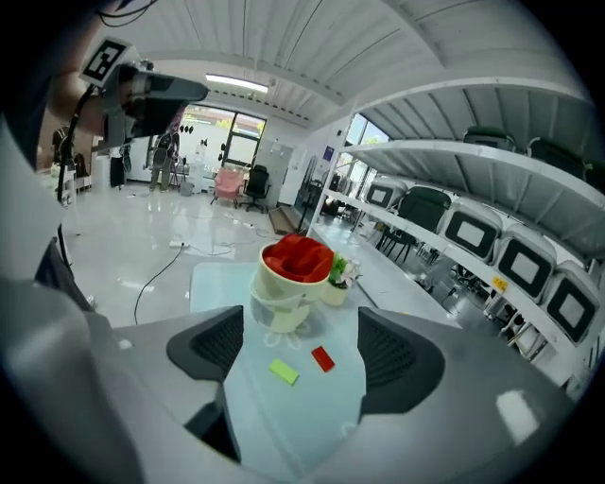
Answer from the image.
<question>which is deeper pixel 204,279 or pixel 423,239</question>
<answer>Pixel 423,239</answer>
<question>Of pixel 371,194 and pixel 243,165, which sits deeper in the scene?</question>
<answer>Pixel 243,165</answer>
<question>At what distance from the camera does pixel 301,297 appear?</question>
<answer>Around 280 mm</answer>
<question>What depth would a depth sensor at the camera report for pixel 370,120?</question>
<answer>Around 1068 mm</answer>
<question>How far does pixel 253,142 lie from the point of view of this shot?</question>
<answer>Around 3689 mm</answer>
<question>what is distance between pixel 204,279 and pixel 243,165</question>
<answer>Around 4482 mm</answer>
